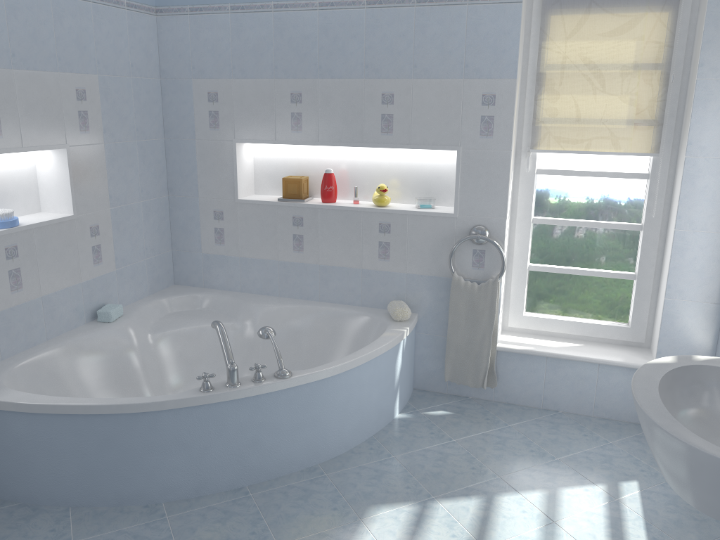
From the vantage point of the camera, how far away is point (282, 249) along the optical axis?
11.7 feet

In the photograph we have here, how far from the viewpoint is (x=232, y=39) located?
3.35 meters

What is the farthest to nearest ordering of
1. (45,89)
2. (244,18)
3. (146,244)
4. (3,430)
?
(146,244) → (244,18) → (45,89) → (3,430)

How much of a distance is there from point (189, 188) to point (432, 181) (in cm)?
142

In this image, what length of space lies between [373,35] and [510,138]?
856mm

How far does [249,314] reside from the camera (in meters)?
3.49

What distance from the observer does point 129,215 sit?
3403mm

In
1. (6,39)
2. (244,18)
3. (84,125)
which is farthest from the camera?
(244,18)

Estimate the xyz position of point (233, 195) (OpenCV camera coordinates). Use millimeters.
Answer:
(-728, -426, 3578)

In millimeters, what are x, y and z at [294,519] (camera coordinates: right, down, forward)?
(-252, 959, 2393)

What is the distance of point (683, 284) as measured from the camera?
292cm

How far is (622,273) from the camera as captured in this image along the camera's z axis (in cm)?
319

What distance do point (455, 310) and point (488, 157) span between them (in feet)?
2.60

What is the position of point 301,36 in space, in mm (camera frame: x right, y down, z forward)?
(-300, -1208, 3221)

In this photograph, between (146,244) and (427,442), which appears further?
(146,244)

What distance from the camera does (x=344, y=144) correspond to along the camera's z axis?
3283 mm

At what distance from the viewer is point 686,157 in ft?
9.15

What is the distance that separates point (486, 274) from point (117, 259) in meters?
1.96

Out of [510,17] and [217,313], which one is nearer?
[510,17]

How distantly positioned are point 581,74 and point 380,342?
5.27 feet

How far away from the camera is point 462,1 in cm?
293

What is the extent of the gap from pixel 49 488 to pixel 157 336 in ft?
3.29

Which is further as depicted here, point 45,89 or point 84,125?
point 84,125
